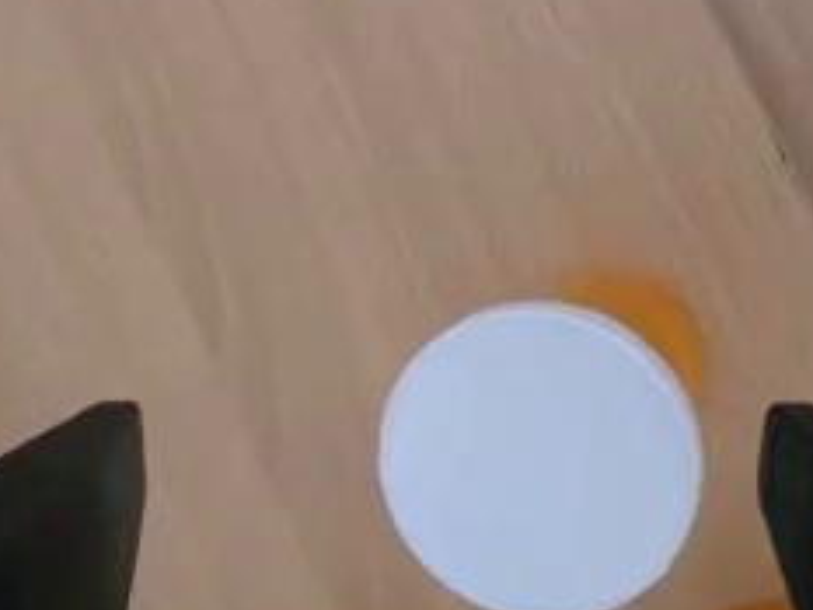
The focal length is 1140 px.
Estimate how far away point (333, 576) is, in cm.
24.6
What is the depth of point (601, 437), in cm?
15.3
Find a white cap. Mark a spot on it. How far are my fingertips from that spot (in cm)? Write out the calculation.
Where the fingertips would meet: pixel (466, 446), depth ~ 10.9 cm
White cap: pixel (542, 423), depth ~ 15.5 cm
Ahead = object depth - fingertip depth = 15.5 - 10.9 = 4.6 cm
Right of the fingertips ~ 1.5 cm
Down from the fingertips ~ 0.5 cm
Straight-line distance = sqrt(ahead**2 + right**2 + down**2) = sqrt(4.6**2 + 1.5**2 + 0.5**2) = 4.9 cm
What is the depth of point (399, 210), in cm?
23.0
